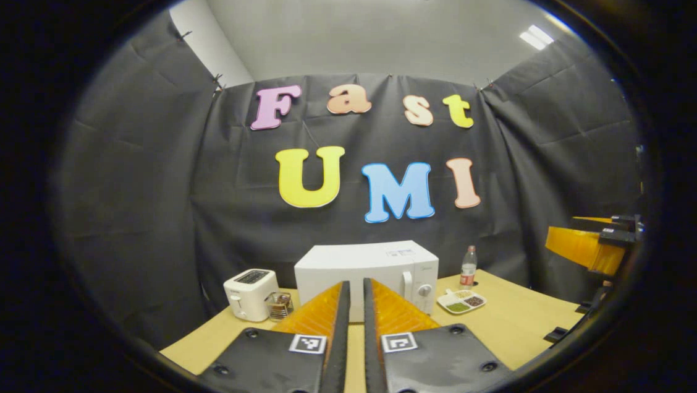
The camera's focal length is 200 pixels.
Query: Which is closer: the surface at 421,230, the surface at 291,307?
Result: The surface at 291,307
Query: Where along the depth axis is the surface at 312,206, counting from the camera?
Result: 97.2 cm
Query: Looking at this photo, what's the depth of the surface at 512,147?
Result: 98.5 cm
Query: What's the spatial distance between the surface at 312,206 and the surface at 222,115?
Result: 94.6 cm
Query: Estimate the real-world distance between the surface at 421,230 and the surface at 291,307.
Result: 76.7 cm
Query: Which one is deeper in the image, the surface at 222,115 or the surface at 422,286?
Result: The surface at 222,115
